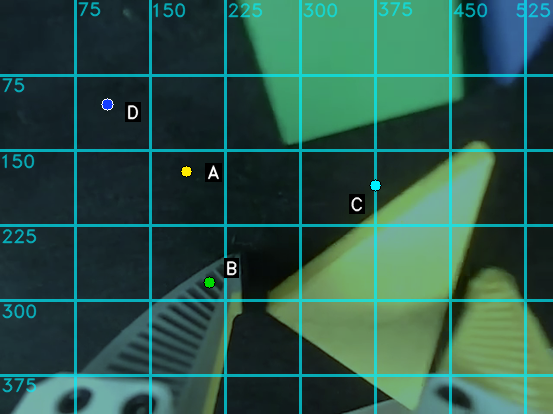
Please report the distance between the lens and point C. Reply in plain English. It's about 96 mm away.
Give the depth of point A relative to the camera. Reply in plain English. Around 100 mm.
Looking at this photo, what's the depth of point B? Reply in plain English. Point B sits about 105 mm away.
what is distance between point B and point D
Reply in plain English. That's roughly 51 mm.
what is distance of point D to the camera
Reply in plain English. About 93 mm from the camera.
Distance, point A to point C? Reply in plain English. About 48 mm apart.
